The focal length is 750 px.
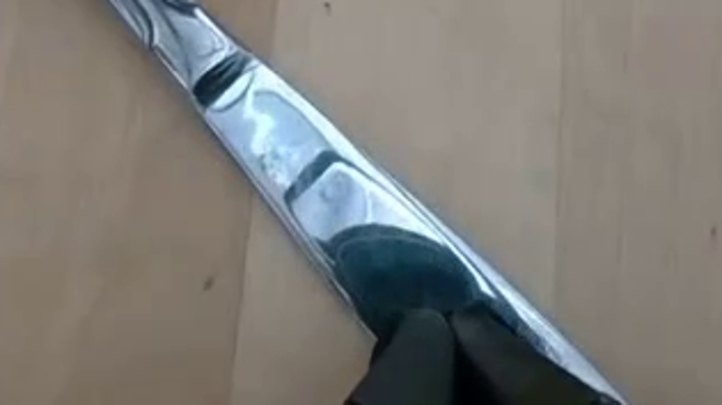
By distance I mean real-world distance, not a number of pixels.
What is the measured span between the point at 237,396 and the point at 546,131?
0.056 metres

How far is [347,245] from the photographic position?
0.325 ft

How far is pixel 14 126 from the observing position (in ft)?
0.339

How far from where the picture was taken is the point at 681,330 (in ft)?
0.331

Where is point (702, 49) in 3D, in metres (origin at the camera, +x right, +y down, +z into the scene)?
(0.051, -0.023, 0.108)

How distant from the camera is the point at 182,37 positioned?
103 mm

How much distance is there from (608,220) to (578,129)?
1.4 centimetres

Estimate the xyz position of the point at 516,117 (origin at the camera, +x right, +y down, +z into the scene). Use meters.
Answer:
(0.022, -0.012, 0.104)

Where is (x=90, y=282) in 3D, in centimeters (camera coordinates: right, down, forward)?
(-3.6, 1.1, 9.9)

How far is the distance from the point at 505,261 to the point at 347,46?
3.7 centimetres

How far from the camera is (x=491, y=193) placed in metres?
0.101

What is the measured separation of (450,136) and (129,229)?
0.151 feet

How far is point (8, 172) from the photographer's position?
0.102 metres

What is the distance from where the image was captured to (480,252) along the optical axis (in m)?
0.099

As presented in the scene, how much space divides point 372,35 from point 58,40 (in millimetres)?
45

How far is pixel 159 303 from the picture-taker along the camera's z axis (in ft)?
0.325

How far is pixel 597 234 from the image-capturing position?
10.4cm

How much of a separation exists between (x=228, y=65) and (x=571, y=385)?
6.1 cm
